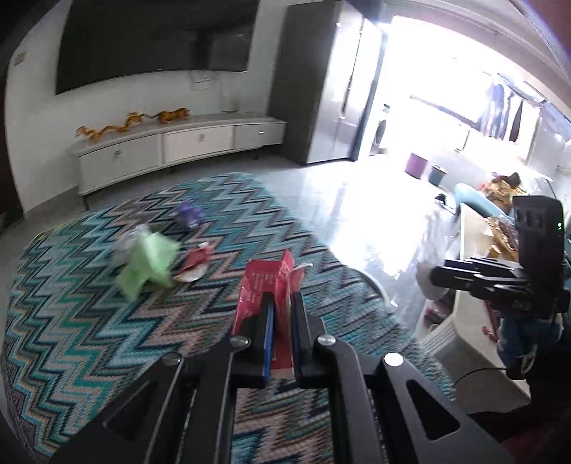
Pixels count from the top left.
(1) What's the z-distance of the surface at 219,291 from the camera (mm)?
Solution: roughly 262 mm
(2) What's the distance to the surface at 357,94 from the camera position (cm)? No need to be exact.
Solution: roughly 183 cm
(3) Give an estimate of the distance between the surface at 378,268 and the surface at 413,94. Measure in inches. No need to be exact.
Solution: roughly 138 in
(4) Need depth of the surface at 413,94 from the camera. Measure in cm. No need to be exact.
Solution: roughly 261 cm
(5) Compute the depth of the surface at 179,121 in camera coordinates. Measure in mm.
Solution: roughly 1275 mm
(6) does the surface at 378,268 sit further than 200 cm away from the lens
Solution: no
